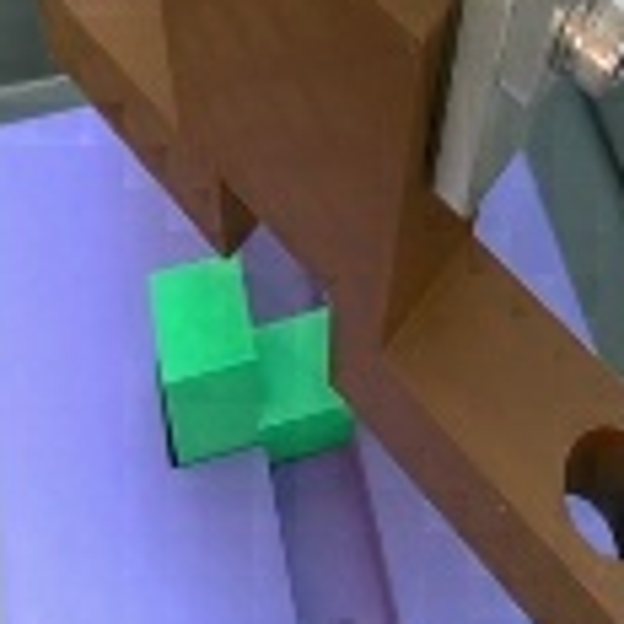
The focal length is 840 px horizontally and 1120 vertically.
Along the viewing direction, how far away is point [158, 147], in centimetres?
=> 20.6 cm or so.
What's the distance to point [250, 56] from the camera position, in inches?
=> 5.7 in or so.
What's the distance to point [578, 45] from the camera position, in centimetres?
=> It's roughly 10.8 cm from the lens.
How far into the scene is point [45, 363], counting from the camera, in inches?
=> About 12.5 in.
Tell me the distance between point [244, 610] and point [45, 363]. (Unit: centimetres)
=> Approximately 10.2 cm.
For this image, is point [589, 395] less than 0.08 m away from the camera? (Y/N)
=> N
